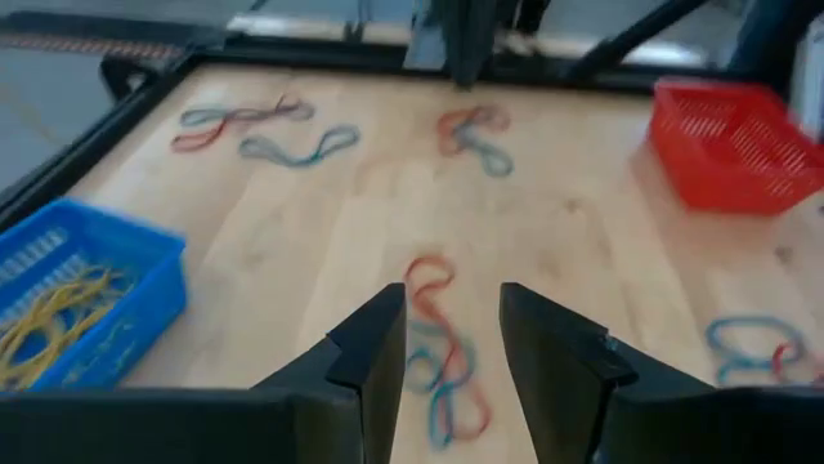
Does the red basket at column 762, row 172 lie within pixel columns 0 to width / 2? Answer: No
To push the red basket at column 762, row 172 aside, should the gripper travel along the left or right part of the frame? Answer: Right
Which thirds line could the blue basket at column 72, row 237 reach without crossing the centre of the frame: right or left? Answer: Left
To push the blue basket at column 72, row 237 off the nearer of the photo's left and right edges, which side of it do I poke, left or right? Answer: Right
